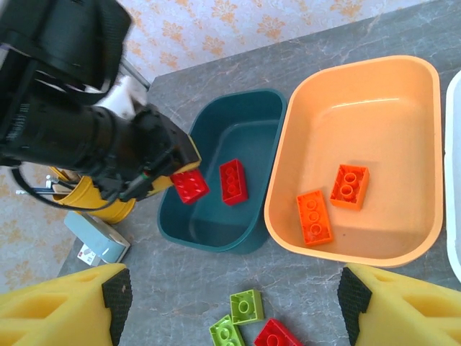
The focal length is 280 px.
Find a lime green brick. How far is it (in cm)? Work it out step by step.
Pixel: (245, 303)
Opposite edges: (231, 309), (261, 305)
Apparent span = sqrt((261 - 231)**2 + (309 - 305)**2) = 30 px
Real span ~ 3.6 cm
Distance from the camera = focal length * real span / apparent span = 280 * 3.6 / 30 = 33.6 cm
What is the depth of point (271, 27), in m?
0.541
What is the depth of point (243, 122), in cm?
48.9
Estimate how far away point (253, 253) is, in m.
0.371
